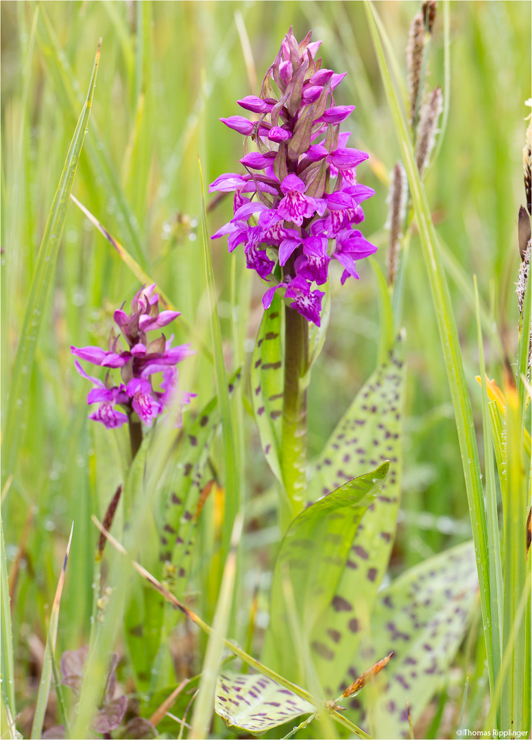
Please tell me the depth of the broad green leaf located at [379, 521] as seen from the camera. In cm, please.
23.7 centimeters
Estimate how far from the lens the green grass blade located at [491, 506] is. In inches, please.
7.2 inches
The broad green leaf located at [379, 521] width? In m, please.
0.026 meters
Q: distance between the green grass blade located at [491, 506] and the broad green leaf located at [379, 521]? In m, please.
0.060 meters
